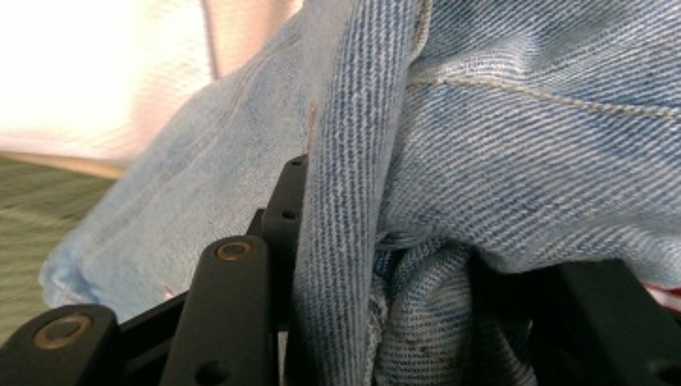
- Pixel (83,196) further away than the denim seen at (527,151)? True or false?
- true
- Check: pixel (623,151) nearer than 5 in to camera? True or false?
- true
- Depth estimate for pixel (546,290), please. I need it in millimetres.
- 69 mm
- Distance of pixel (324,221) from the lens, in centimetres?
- 6.6 cm
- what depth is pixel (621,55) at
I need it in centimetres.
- 6.1 cm
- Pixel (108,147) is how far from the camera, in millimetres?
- 343 mm
